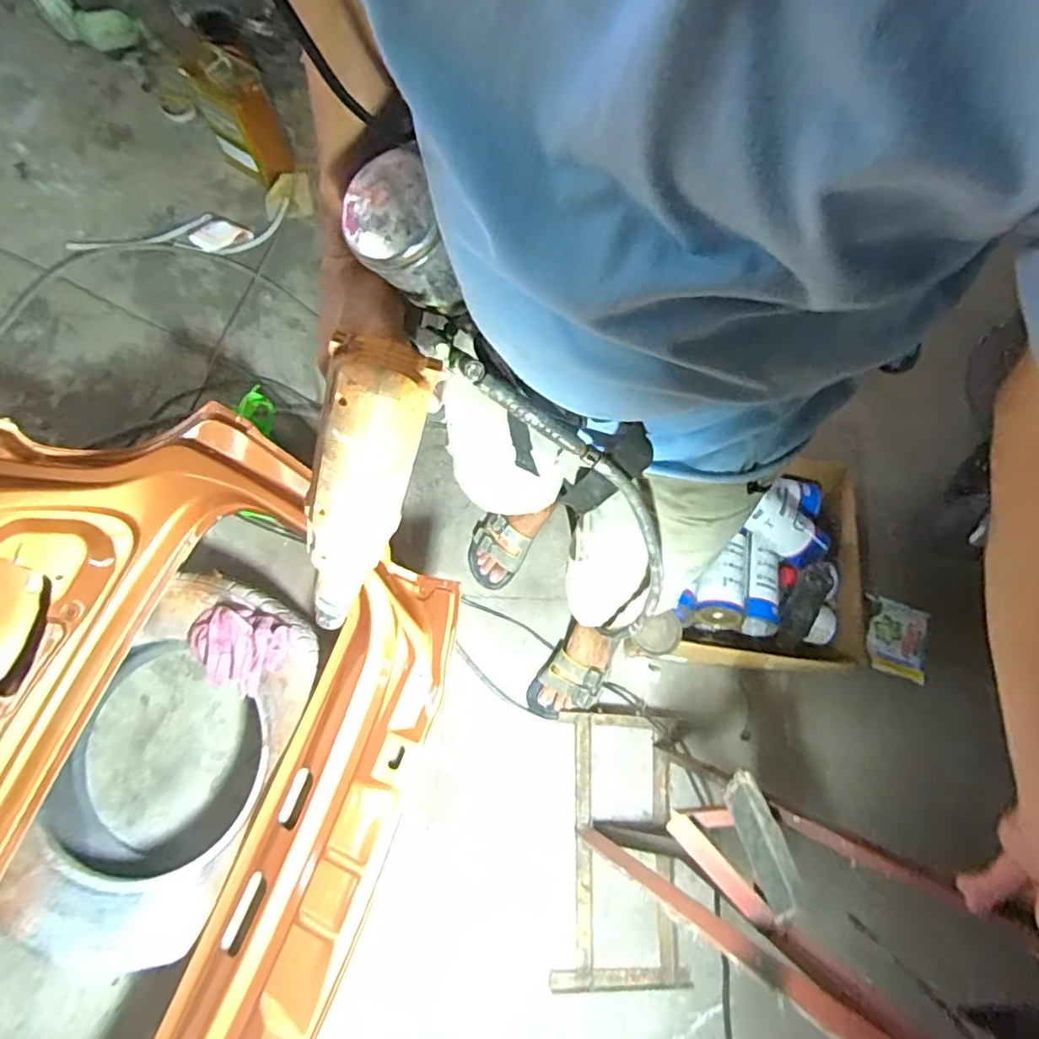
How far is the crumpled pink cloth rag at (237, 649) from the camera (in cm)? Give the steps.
Opposite edges: (189, 630), (282, 666)
True span ≈ 17.0 cm
Span in the image = √((282 - 189)² + (666 - 630)²) = 100 px
Focal length ≈ 620 px
Distance from the camera = focal length × true span / span in the image = 620 × 17.0 / 100 = 105.4 cm
